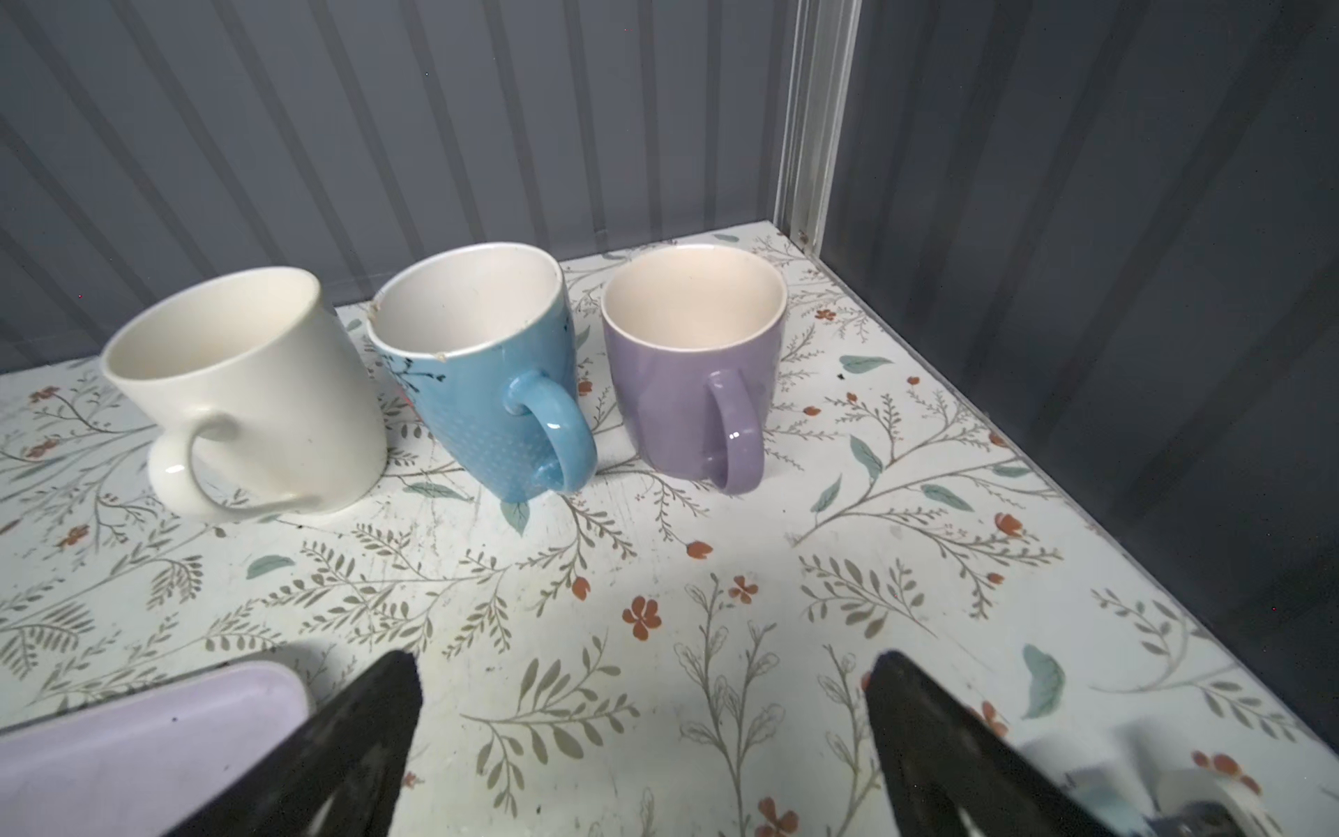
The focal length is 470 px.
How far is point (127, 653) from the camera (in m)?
0.210
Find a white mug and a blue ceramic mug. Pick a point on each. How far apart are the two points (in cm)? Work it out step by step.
White mug: at (239, 364), depth ≈ 18.5 cm
Blue ceramic mug: at (467, 379), depth ≈ 17.6 cm
Difference in the image plane ≈ 9.3 cm
Depth difference = 18.5 - 17.6 = 0.9 cm
Total distance = √(difference in the image plane² + depth difference²) = √(9.3² + 0.9²) = 9.3 cm
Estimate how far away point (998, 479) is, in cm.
23.4
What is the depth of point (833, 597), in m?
0.202
